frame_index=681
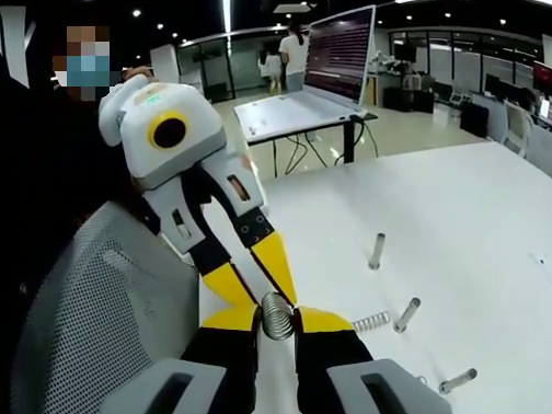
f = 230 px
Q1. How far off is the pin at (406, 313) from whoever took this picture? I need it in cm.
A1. ~19.8cm.

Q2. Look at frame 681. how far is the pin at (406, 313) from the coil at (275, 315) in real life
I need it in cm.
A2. ~17.3cm.

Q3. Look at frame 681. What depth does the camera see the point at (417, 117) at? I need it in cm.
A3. ~371.6cm.

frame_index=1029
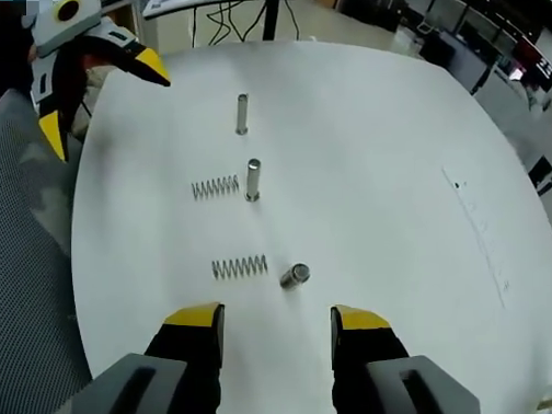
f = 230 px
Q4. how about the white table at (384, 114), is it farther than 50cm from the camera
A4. No.

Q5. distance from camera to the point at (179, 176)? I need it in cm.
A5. ~25.8cm.

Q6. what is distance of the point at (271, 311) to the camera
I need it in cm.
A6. ~20.3cm.

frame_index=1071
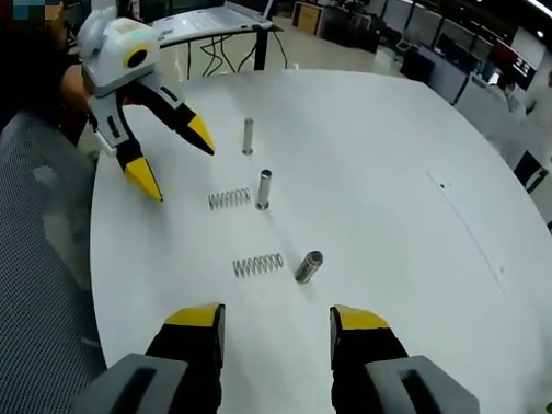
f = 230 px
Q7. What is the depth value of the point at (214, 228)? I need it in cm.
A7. ~26.6cm.

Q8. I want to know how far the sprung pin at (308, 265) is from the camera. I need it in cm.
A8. ~20.9cm.

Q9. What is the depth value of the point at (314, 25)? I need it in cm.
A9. ~371.4cm.

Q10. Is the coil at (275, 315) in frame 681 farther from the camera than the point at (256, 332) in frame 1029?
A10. No.

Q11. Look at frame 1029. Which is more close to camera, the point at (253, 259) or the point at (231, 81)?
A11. The point at (253, 259).

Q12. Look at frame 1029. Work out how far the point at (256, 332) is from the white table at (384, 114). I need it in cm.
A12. ~40.8cm.

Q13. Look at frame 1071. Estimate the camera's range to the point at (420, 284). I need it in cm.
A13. ~25.1cm.

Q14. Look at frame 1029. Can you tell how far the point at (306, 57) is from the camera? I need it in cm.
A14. ~43.9cm.

